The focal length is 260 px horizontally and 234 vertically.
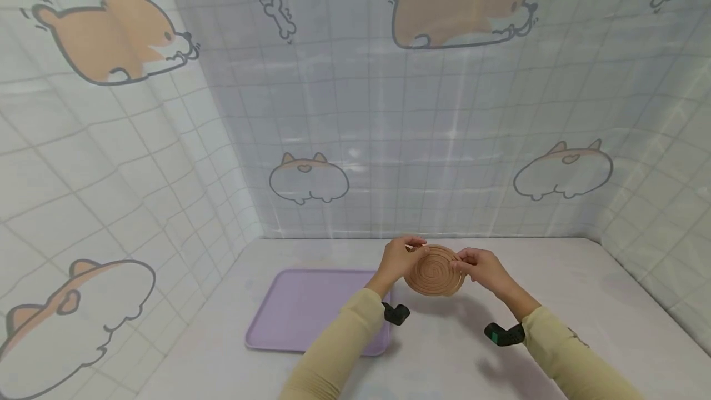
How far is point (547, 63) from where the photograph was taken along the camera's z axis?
468 millimetres

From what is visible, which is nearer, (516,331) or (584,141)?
(516,331)

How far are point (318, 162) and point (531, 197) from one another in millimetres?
540

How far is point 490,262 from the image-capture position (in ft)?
1.494

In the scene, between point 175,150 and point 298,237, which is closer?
point 175,150

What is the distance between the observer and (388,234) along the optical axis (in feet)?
2.535

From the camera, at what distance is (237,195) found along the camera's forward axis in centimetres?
71.9

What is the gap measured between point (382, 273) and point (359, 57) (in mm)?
437

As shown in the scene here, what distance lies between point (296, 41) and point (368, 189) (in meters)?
0.380

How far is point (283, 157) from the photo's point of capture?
623 millimetres

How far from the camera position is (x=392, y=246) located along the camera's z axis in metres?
0.486

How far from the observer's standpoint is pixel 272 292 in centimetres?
63.7

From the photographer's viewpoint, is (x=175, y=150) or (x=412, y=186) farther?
(x=412, y=186)

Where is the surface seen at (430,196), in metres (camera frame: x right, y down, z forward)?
(0.171, -0.009, 0.670)

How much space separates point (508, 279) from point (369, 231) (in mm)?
410

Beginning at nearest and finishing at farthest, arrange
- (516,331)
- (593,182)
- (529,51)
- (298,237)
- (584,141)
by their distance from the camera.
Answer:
(516,331) → (529,51) → (584,141) → (593,182) → (298,237)

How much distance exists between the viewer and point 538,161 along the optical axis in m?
0.592

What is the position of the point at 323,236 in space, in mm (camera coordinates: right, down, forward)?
(-130, 126, 804)

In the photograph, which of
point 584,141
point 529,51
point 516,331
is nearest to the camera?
point 516,331

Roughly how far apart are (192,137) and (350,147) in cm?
33.2

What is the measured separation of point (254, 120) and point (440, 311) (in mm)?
621

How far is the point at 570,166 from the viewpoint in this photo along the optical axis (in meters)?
0.590

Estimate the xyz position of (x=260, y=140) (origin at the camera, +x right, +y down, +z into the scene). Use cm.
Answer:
(-24.7, -15.5, 60.8)
